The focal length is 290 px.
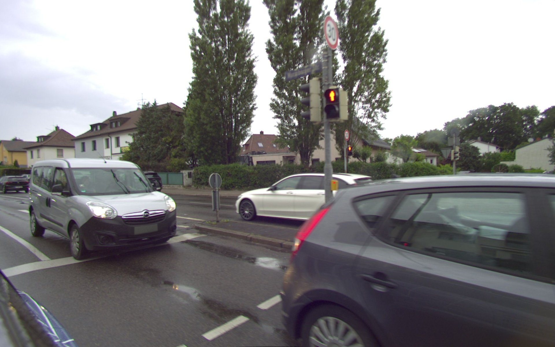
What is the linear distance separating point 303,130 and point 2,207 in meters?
16.4

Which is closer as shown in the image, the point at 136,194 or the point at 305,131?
the point at 136,194

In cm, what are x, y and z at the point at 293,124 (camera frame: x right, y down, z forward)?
(131, -307, 1894)

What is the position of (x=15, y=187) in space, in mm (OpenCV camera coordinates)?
(-21087, 1215, 23565)

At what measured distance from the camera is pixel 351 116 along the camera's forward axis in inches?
704

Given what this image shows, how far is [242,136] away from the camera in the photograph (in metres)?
21.6

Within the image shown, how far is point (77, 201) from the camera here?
4995mm

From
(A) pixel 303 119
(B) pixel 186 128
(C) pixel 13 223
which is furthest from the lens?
(B) pixel 186 128

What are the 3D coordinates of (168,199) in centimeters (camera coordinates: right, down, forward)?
(-219, 55, 601)

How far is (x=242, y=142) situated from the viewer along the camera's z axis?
71.1 ft

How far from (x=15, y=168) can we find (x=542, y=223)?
76930 mm

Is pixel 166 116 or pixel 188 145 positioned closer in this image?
pixel 188 145

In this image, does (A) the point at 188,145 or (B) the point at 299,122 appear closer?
(B) the point at 299,122

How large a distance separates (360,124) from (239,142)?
29.4 feet

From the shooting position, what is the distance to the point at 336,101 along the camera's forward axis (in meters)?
5.20

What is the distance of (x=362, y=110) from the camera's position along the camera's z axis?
18.9 metres

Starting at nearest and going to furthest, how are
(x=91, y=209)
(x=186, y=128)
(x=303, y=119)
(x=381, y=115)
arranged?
(x=91, y=209), (x=303, y=119), (x=381, y=115), (x=186, y=128)

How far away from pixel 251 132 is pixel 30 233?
1492 cm

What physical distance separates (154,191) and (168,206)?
807 mm

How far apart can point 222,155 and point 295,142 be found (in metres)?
6.27

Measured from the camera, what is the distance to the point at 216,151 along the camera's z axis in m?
21.4

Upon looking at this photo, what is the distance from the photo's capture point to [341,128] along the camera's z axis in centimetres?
1852

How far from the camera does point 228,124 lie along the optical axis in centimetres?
2149
